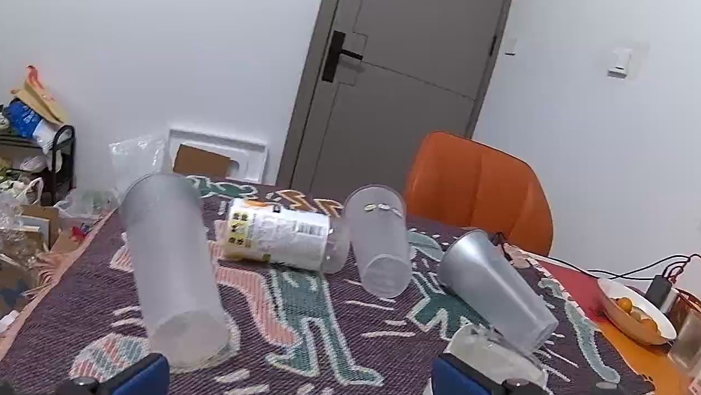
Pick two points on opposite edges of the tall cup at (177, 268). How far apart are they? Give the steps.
True span: about 6.1 cm
Edge pixels: (134, 278), (211, 261)
Apparent span = sqrt((211 - 134)^2 + (278 - 261)^2) = 79 px
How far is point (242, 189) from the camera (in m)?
0.63
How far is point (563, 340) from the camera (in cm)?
44.9
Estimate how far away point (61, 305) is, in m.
0.29
